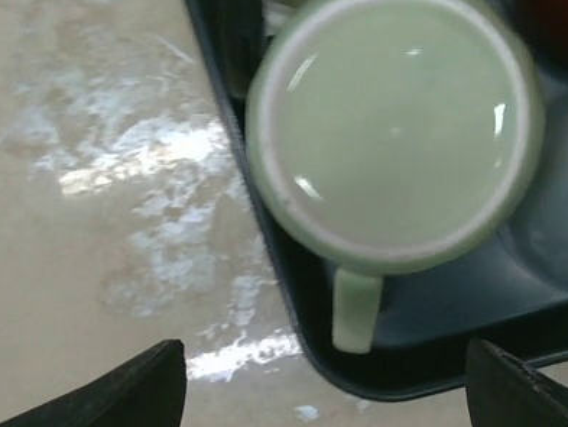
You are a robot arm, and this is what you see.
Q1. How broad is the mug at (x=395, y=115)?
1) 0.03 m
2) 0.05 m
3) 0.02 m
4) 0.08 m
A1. 4)

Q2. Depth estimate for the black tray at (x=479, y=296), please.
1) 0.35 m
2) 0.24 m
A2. 2)

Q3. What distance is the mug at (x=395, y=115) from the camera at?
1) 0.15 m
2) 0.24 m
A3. 1)

